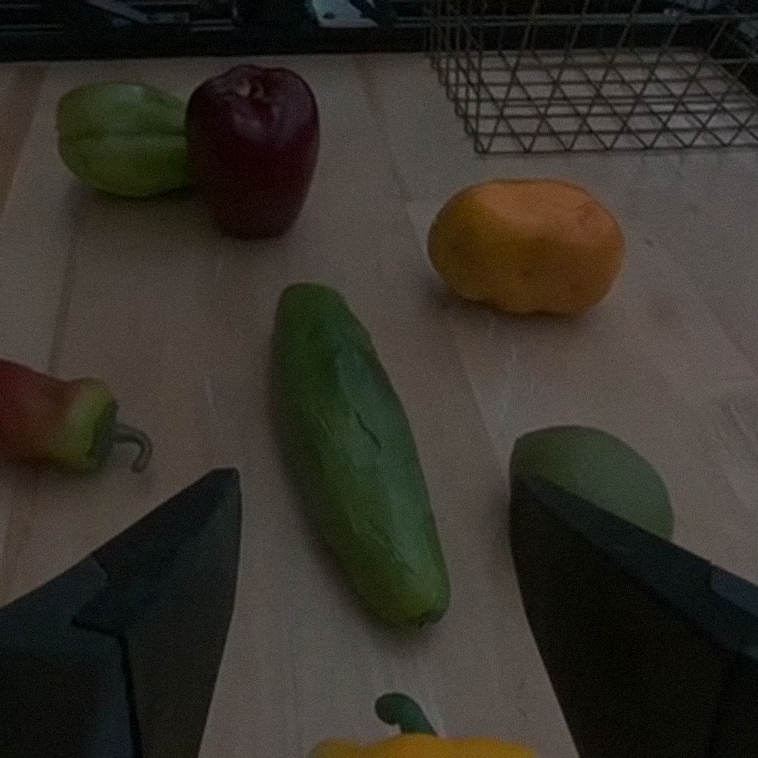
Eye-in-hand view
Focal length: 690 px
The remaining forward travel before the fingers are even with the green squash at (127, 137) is 29 cm.
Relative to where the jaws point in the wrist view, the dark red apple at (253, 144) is 5 cm up.
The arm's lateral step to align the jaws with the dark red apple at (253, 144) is 4 cm left.
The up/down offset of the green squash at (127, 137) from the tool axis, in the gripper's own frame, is 5 cm up.
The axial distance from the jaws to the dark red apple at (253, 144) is 25 cm.
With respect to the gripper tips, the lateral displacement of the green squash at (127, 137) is 12 cm left.
